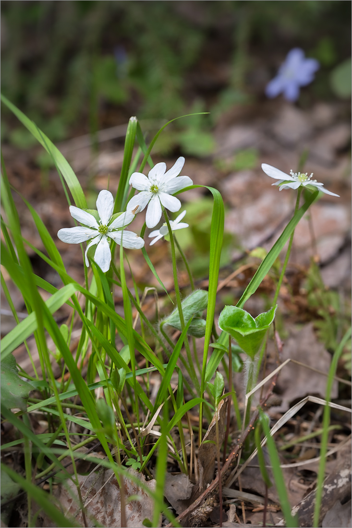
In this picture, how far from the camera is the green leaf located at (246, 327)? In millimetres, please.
148 mm
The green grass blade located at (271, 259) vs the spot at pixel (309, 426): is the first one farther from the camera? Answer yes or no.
No
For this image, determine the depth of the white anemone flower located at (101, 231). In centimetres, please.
14.9 cm
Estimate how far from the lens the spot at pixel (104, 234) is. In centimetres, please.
14.8 cm
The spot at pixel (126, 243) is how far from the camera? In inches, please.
5.7 in
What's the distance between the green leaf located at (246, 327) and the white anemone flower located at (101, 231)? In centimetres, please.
5.2 cm
